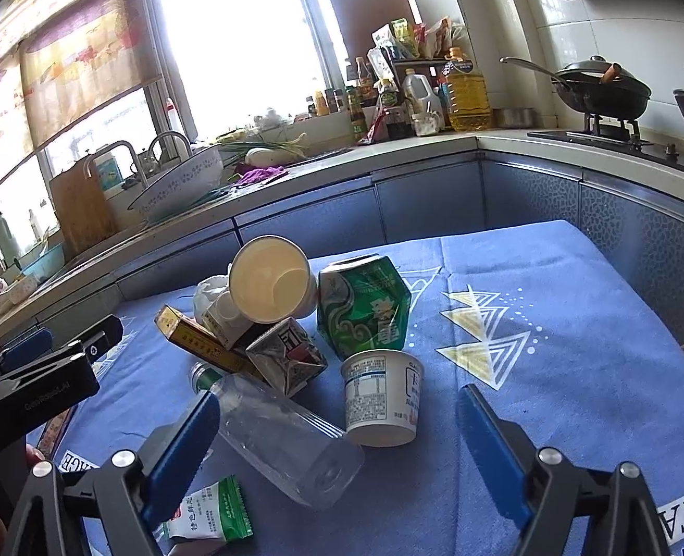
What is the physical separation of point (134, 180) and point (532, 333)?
139.5cm

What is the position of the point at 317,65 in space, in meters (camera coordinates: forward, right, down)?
(1.223, -0.105, -0.972)

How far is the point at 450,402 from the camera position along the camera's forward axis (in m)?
0.249

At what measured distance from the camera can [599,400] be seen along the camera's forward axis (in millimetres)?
189

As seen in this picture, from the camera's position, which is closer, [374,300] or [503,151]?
[374,300]

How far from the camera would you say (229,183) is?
1.019 m

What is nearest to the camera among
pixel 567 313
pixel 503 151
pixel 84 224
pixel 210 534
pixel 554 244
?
pixel 210 534

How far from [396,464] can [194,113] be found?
1.490 metres

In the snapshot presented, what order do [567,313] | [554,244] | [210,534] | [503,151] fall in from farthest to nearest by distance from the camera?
[503,151] → [554,244] → [567,313] → [210,534]

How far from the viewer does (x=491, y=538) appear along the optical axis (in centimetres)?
14.0

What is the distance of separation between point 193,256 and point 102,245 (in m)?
0.654

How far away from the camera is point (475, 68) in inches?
37.06

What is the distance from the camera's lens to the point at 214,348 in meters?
0.280

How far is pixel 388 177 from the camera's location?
854 mm

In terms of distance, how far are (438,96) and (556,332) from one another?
3.665 ft

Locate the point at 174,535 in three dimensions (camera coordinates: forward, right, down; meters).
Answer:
(0.159, -0.129, 0.193)

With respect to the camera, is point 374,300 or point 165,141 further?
point 165,141

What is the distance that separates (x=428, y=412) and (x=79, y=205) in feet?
4.782

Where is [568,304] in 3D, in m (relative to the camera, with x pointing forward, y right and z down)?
(0.284, 0.246, 0.023)

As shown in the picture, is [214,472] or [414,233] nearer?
[214,472]

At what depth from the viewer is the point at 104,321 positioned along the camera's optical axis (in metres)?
0.158

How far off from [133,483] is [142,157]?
1.333 meters

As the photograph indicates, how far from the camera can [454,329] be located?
31.7 centimetres
